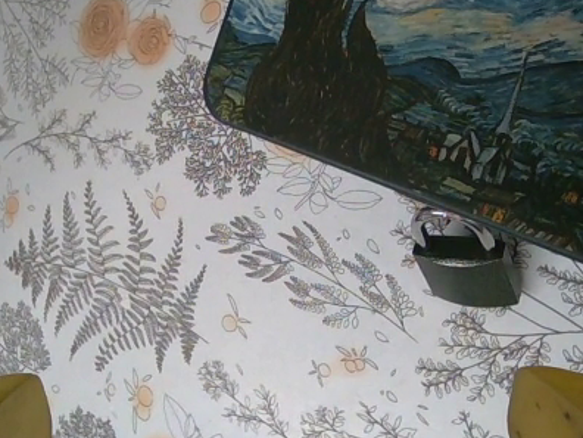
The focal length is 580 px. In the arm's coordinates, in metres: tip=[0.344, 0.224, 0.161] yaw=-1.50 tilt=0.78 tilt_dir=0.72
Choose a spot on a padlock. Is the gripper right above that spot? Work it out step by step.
Padlock: pixel (467, 263)
Spot straight below the gripper: (474, 321)
Gap right in the image ≈ 0.006 m
Gap up in the image ≈ 0.022 m
Image right, in the arm's axes = (cos(yaw), sin(yaw)) = (cos(-1.50), sin(-1.50)) = (0.071, -0.997)
Image up, in the arm's axes = (-sin(yaw), cos(yaw)) = (0.997, 0.071)
Move = gap right * image right + gap up * image up = 0.006 * (0.071, -0.997) + 0.022 * (0.997, 0.071) = (0.022, -0.004) m
Goal = tip + move = (0.344, 0.224) + (0.022, -0.004) = (0.366, 0.220) m
Distance to move = sqrt(0.022^2 + (-0.004)^2) = 0.022 m
Lined up (within 0.02 m)? 0.022 >= 0.02, so no
